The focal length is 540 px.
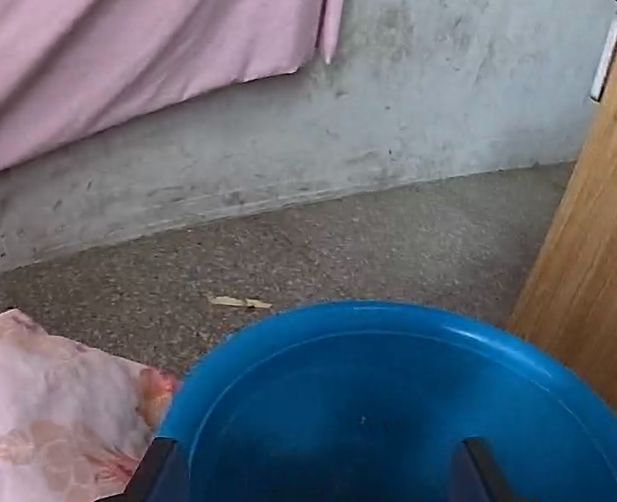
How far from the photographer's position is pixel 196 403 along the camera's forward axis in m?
0.256

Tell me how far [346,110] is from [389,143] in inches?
8.31

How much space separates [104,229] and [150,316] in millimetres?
258

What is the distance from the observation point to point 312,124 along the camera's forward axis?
1288 mm

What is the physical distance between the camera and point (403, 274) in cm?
122.0

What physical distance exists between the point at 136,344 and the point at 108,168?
14.59 inches

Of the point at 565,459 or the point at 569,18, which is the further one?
the point at 569,18

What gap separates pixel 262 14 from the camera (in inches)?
38.17

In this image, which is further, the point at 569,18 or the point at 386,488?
the point at 569,18

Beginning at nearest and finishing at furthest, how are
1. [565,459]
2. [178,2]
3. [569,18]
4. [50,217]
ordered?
[565,459] → [178,2] → [50,217] → [569,18]

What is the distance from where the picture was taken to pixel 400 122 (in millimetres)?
1452

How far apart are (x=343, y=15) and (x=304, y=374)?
1.046 m

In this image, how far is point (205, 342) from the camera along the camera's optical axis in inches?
36.93

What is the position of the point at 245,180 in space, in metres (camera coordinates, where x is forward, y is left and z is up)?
(1.259, 0.148, 0.166)

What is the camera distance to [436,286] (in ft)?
3.955

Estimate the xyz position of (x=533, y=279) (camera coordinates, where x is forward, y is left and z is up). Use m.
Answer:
(0.747, -0.332, -0.036)

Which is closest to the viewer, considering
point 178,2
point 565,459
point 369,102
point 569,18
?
point 565,459

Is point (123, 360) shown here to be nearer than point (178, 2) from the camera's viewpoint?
Yes

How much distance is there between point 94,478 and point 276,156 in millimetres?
1131

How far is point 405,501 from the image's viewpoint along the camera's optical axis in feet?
1.291

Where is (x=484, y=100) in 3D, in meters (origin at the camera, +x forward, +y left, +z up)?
(1.614, -0.556, 0.491)

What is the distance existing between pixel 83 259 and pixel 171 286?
0.210 metres

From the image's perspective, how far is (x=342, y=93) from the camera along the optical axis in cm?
128.4
